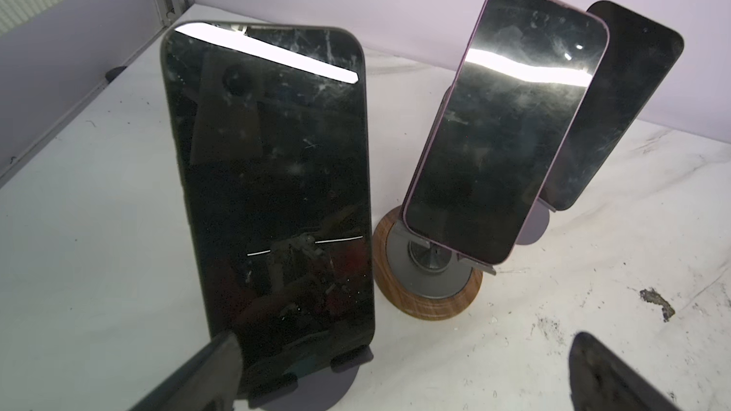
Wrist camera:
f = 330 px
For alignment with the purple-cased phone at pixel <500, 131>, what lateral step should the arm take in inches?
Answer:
Right 2.2 in
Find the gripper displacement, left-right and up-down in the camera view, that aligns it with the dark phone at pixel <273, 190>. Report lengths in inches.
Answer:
Left 2.1 in / up 0.8 in
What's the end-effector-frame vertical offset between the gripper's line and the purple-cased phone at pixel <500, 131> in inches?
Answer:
Up 0.7 in
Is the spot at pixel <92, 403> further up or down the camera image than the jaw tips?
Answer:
Down
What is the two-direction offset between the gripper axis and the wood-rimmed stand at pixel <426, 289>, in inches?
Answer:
Right 0.6 in / down 3.9 in
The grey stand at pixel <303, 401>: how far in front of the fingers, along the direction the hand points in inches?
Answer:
Approx. 2.1 in
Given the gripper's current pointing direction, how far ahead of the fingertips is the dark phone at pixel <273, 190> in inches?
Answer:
Approx. 2.1 in
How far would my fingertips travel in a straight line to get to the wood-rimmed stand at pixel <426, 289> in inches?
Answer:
Approx. 6.1 in
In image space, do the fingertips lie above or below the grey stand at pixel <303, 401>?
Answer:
Above
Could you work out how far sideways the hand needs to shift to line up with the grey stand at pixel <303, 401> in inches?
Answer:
Left 2.4 in
